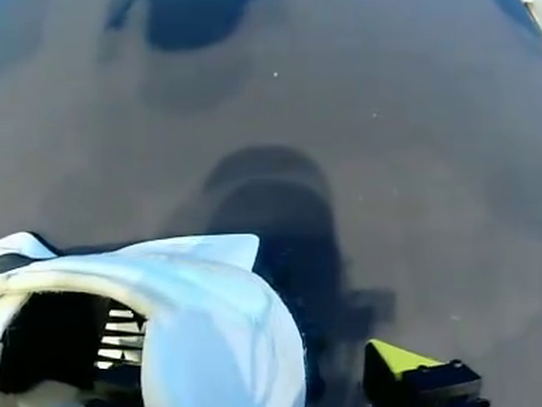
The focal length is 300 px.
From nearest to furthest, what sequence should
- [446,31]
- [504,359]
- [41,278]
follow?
[41,278]
[504,359]
[446,31]

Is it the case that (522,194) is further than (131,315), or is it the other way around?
(522,194)

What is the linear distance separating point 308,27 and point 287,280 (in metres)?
0.16

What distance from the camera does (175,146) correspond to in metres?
0.16

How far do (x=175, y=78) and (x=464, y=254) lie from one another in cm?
20.9

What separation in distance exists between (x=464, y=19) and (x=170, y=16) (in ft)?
0.77

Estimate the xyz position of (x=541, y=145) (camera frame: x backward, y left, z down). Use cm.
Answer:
(-16.7, -21.7, -5.5)

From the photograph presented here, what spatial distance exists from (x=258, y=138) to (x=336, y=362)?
132 millimetres

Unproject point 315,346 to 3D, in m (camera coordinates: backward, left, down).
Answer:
(-0.148, -0.024, 0.077)

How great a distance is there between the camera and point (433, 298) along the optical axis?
0.496 ft

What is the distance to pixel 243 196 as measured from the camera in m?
0.16

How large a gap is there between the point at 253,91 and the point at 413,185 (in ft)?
0.35

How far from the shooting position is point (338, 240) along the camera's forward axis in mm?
156

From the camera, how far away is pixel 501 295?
151mm

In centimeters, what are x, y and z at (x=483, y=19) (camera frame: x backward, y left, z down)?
(-18.3, -18.7, -17.6)

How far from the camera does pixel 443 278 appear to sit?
15.3 cm

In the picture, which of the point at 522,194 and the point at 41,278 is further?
the point at 522,194

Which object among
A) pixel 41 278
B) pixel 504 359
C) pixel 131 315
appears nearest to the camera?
pixel 41 278

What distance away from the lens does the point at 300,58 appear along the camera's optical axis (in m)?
0.17

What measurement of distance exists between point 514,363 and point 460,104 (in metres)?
0.20

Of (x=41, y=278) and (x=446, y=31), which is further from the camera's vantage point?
(x=446, y=31)

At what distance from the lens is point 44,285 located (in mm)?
72

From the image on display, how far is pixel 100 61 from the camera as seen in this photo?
0.17m
